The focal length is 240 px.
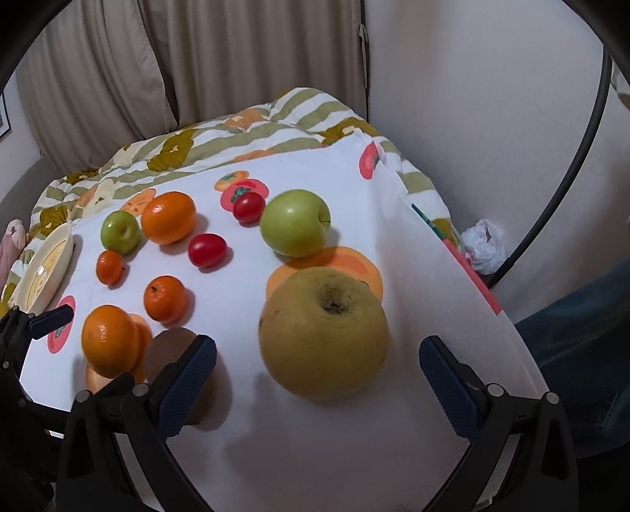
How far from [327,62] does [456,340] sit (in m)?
1.406

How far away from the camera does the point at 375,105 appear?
3.386 ft

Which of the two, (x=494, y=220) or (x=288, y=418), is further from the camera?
(x=494, y=220)

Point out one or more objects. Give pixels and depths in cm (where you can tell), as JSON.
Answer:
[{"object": "green striped quilt", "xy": [244, 130]}, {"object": "dark cable", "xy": [567, 177]}, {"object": "yellow apple", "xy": [325, 331], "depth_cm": 10.0}, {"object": "white bag", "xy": [482, 246], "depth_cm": 52.6}]

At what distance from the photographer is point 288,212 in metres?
0.170

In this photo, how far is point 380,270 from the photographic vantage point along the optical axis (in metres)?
0.187

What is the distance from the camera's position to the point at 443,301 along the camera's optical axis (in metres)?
0.114

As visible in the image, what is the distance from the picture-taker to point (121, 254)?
21.0 cm

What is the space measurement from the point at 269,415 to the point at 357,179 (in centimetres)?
24.7

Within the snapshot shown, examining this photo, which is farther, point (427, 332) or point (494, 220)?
point (494, 220)

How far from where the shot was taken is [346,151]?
295 millimetres

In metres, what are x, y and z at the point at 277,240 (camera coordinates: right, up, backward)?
(-0.028, 0.022, -0.177)

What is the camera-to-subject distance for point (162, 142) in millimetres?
836

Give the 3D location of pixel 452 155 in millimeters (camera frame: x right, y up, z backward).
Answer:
(451, 375, -636)

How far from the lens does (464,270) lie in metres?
0.107

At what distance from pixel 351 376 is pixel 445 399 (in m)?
0.045

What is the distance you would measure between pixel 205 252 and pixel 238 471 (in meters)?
0.169
